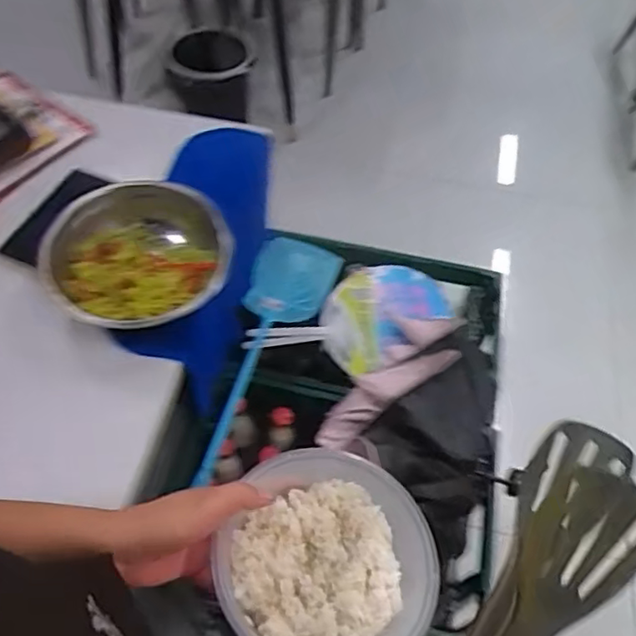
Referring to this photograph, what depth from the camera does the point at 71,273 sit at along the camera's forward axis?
2.223ft

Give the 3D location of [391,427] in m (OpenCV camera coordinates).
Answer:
(0.090, 0.136, 0.743)

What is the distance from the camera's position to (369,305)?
941mm

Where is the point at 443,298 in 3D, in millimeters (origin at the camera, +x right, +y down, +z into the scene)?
(211, -33, 1007)

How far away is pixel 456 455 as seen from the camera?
745 millimetres

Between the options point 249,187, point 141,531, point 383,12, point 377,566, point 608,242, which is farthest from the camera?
point 383,12

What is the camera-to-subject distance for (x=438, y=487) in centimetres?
70.5

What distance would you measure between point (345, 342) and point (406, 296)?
0.132m

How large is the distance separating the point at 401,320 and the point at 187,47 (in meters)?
1.261

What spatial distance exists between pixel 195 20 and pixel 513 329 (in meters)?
1.844

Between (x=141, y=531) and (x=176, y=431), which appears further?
(x=176, y=431)

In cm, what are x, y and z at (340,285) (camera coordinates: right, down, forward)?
(3.6, -5.1, 95.1)

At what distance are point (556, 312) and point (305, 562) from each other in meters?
2.349

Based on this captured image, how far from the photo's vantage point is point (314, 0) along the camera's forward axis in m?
2.399

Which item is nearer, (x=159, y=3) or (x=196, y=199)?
(x=196, y=199)

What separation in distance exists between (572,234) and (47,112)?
199.7 cm

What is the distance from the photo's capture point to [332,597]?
462 millimetres

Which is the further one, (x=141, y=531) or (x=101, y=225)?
(x=101, y=225)

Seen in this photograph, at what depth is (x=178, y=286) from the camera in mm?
648

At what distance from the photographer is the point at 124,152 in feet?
2.884

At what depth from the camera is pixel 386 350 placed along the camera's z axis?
863mm

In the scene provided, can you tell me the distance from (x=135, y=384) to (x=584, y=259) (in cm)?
212.5

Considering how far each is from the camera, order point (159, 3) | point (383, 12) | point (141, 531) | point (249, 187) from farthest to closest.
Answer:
point (383, 12)
point (159, 3)
point (249, 187)
point (141, 531)
